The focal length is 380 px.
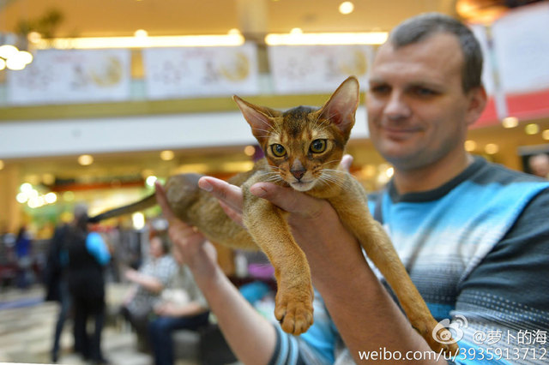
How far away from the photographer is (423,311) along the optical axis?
32.4 inches

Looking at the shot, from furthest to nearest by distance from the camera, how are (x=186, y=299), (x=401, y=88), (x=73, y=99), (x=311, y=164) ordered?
(x=186, y=299) > (x=73, y=99) > (x=401, y=88) > (x=311, y=164)

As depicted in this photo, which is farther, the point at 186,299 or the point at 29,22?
the point at 186,299

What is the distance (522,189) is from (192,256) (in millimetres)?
1060

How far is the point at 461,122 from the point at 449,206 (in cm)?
26

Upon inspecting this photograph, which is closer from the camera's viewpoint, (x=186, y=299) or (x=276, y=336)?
(x=276, y=336)

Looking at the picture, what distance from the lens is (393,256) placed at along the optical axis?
93cm

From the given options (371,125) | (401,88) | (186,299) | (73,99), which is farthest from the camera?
(186,299)

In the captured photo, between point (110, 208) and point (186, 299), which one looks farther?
point (186, 299)

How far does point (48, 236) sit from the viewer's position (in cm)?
450

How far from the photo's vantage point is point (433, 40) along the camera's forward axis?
1.00 meters

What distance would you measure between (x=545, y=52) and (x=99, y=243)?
3.85 m

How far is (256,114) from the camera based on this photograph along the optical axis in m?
0.72

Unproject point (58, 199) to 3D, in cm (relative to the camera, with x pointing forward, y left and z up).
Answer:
(193, 108, -8)

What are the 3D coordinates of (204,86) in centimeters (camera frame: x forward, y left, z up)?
(123, 22, 31)

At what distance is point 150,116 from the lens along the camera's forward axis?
1.88 m

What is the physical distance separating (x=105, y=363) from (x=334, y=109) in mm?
4344

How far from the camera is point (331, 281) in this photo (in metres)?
0.91

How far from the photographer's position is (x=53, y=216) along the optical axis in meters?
2.32

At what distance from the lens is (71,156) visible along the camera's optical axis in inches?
96.9

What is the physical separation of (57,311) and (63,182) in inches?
117

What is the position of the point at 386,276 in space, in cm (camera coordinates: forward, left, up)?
(92, -27, -23)

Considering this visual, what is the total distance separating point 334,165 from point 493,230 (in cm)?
53
